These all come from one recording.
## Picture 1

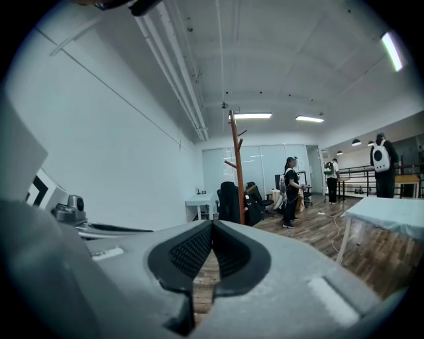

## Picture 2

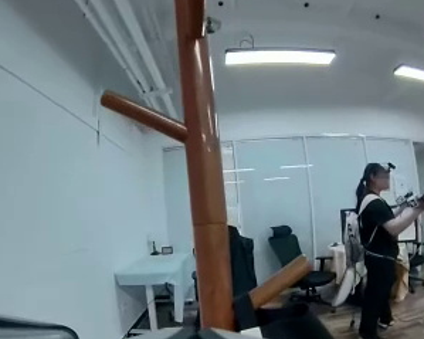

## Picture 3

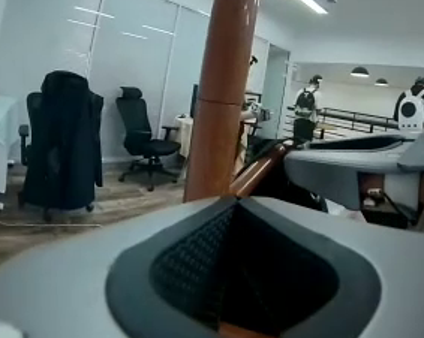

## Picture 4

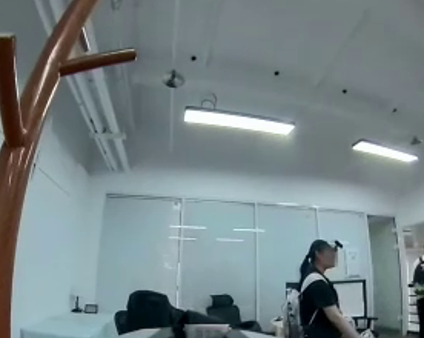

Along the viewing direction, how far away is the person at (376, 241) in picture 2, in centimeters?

137cm

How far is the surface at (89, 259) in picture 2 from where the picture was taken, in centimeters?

140cm

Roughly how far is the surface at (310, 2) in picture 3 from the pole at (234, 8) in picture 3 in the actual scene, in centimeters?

368cm

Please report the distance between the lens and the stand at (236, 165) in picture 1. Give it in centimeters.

58cm

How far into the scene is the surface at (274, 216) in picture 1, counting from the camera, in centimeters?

240cm

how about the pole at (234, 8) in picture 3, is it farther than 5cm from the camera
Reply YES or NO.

YES

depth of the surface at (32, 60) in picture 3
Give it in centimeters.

194cm

